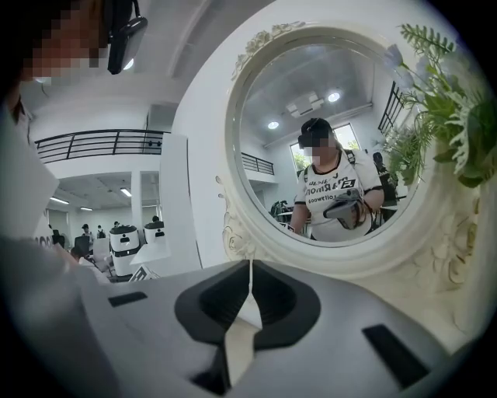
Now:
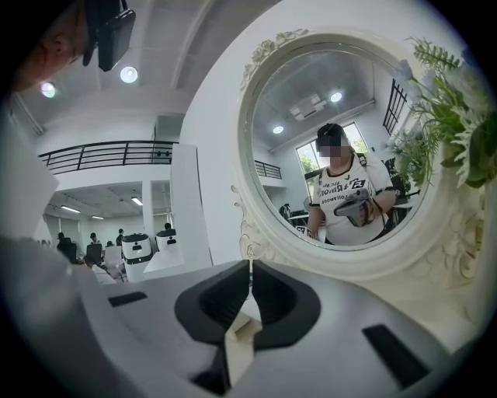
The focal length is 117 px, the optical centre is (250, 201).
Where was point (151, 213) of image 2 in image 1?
[139, 205]
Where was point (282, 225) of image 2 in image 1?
[265, 219]
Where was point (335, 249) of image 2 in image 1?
[317, 244]
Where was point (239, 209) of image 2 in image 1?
[223, 201]
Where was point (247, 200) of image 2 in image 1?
[230, 192]
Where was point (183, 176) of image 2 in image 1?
[172, 167]
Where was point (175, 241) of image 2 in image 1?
[163, 233]
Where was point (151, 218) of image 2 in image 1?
[139, 210]
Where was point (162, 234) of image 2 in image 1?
[150, 226]
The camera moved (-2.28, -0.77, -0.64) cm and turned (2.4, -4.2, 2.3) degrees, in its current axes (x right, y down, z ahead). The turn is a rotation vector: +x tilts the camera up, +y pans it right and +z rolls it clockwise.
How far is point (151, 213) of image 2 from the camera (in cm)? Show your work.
In image 1: (139, 205)
Lens distortion: too large to triangulate
Depth ≈ 236.3 cm
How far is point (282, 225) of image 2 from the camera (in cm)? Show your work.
In image 1: (265, 219)
Lens distortion: small
Without the rotation = (265, 219) rotated by (-2.4, 4.2, -2.3) degrees = (275, 224)
Shift in x = 275 - 282 = -7 px, too small to triangulate
Depth ≈ 28.4 cm
